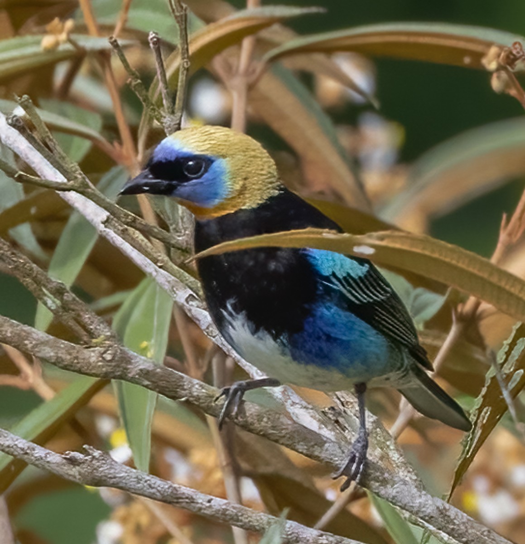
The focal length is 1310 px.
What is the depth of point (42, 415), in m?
0.42
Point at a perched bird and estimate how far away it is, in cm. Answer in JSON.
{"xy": [289, 284], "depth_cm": 36.4}
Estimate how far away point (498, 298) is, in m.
0.30
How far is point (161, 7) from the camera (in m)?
0.51
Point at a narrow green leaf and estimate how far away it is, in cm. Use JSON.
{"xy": [146, 342], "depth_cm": 43.0}
